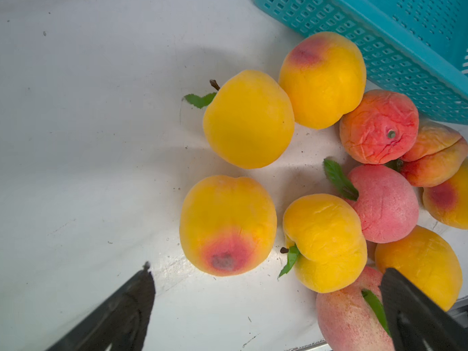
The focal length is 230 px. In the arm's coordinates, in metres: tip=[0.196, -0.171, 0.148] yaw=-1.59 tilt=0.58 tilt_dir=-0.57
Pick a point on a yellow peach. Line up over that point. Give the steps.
Yellow peach: at (227, 222)
Where the gripper would land: (229, 230)
Error right in the image: about -0.001 m
Error up in the image: about 0.005 m
Image right, in the arm's axes = (cos(yaw), sin(yaw)) = (cos(-1.59), sin(-1.59)) = (-0.019, -1.000)
Image up, in the arm's axes = (-sin(yaw), cos(yaw)) = (1.000, -0.019)
Move = error right * image right + error up * image up = -0.001 * (-0.019, -1.000) + 0.005 * (1.000, -0.019) = (0.005, 0.001) m
Goal = tip + move = (0.196, -0.171) + (0.005, 0.001) = (0.201, -0.170) m
Distance to move = sqrt(0.005^2 + 0.001^2) = 0.005 m
Lined up before the move (within 0.02 m)? 0.005 < 0.02, so yes
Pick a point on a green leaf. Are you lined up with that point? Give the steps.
Green leaf: at (344, 186)
Where the gripper would land: (229, 230)
Error right in the image: about 0.131 m
Error up in the image: about 0.017 m
Image right, in the arm's axes = (cos(yaw), sin(yaw)) = (cos(-1.59), sin(-1.59)) = (-0.019, -1.000)
Image up, in the arm's axes = (-sin(yaw), cos(yaw)) = (1.000, -0.019)
Move = error right * image right + error up * image up = 0.131 * (-0.019, -1.000) + 0.017 * (1.000, -0.019) = (0.015, -0.131) m
Goal = tip + move = (0.196, -0.171) + (0.015, -0.131) = (0.211, -0.302) m
Distance to move = sqrt(0.015^2 + (-0.131)^2) = 0.132 m
Lined up (within 0.02 m)? 0.132 >= 0.02, so no
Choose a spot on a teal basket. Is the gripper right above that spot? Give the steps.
Teal basket: at (456, 23)
Where the gripper would land: (229, 230)
Error right in the image: about 0.326 m
Error up in the image: about 0.215 m
Image right, in the arm's axes = (cos(yaw), sin(yaw)) = (cos(-1.59), sin(-1.59)) = (-0.019, -1.000)
Image up, in the arm's axes = (-sin(yaw), cos(yaw)) = (1.000, -0.019)
Move = error right * image right + error up * image up = 0.326 * (-0.019, -1.000) + 0.215 * (1.000, -0.019) = (0.209, -0.330) m
Goal = tip + move = (0.196, -0.171) + (0.209, -0.330) = (0.405, -0.501) m
Distance to move = sqrt(0.209^2 + (-0.330)^2) = 0.391 m
Lined up (within 0.02 m)? 0.391 >= 0.02, so no
